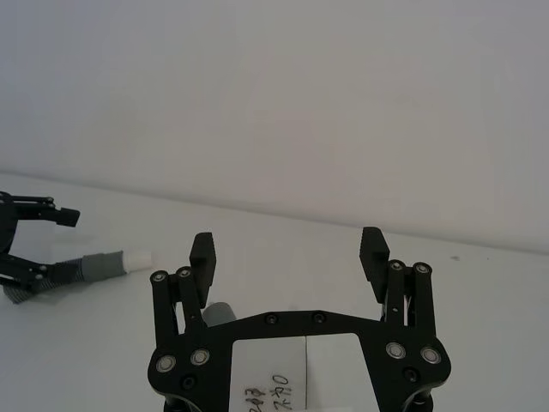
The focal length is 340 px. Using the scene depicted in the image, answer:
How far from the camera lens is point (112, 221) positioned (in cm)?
40.6

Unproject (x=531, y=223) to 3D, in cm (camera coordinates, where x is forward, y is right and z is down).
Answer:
(37.5, 28.7, 2.0)

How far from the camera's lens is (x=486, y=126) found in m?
0.336

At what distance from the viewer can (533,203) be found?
1.196 ft

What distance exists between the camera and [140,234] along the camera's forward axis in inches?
15.24

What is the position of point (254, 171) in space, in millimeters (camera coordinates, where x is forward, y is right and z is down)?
(419, -27, -43)

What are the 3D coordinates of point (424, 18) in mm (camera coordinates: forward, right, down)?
(301, 133, -169)

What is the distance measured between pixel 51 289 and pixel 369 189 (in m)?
0.347

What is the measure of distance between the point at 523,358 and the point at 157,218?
1.296 ft

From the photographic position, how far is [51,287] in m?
0.305

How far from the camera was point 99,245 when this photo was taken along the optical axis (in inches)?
14.53

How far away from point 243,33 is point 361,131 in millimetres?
160

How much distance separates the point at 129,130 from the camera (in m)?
0.430

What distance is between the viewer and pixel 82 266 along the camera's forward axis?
312 millimetres

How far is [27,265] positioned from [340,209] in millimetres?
323

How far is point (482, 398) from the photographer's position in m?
0.250

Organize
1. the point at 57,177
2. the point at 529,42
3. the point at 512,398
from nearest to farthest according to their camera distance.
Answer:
the point at 512,398 → the point at 529,42 → the point at 57,177

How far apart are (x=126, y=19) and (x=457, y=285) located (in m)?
0.448

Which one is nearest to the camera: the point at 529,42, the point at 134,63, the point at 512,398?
the point at 512,398

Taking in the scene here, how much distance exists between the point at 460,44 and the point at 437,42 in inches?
0.77

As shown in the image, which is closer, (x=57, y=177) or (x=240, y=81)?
(x=240, y=81)

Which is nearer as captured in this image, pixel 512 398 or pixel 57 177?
pixel 512 398

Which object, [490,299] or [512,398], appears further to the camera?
[490,299]
